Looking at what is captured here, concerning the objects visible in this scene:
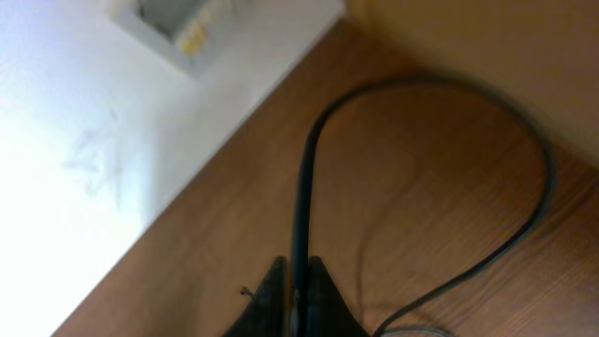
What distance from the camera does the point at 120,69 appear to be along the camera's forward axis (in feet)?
1.171

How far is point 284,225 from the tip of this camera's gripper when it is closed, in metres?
0.351

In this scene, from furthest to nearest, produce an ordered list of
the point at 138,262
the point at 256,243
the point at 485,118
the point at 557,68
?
the point at 138,262 → the point at 256,243 → the point at 485,118 → the point at 557,68

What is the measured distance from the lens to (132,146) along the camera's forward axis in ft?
1.424

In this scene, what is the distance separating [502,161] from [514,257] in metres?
0.106

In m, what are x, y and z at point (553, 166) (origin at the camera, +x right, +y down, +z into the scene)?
(0.276, -0.001, 0.323)

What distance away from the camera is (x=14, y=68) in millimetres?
299

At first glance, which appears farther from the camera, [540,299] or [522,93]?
[522,93]

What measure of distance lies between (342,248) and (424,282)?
0.104 m

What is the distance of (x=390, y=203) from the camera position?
38.6 cm

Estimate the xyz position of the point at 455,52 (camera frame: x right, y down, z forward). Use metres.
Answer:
(0.192, -0.138, 0.366)

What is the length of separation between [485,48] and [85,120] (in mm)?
465

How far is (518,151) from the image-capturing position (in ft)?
1.119

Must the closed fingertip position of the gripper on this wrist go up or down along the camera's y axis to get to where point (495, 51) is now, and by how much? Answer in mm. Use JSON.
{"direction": "up", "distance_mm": 152}

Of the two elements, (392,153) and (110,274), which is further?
(110,274)

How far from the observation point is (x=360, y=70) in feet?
1.513

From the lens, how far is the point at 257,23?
16.71 inches

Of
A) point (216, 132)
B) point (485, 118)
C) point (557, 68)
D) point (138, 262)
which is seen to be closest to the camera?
point (557, 68)

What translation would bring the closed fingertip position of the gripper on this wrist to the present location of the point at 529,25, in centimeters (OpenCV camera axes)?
(19.1, -15.1, 15.3)

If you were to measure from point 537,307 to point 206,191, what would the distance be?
466mm

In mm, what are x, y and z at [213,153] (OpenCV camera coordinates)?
(-148, -23, 542)

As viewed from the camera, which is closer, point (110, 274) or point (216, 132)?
point (216, 132)

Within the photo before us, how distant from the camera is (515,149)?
0.343 m

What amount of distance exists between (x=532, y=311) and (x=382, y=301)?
0.477 feet

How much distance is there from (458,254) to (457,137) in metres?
0.140

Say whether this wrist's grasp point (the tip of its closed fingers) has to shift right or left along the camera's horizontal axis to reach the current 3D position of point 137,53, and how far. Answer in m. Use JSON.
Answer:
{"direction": "left", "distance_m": 0.189}

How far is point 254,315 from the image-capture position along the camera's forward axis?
61mm
